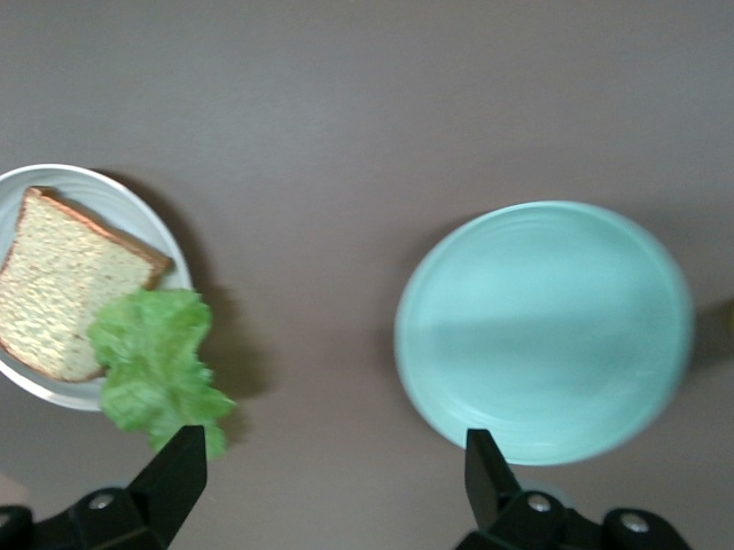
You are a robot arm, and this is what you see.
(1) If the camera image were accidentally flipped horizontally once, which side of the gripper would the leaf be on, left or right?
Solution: right
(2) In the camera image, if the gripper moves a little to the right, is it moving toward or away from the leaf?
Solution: away from
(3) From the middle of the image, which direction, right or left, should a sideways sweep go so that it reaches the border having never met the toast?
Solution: right
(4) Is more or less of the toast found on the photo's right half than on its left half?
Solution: less
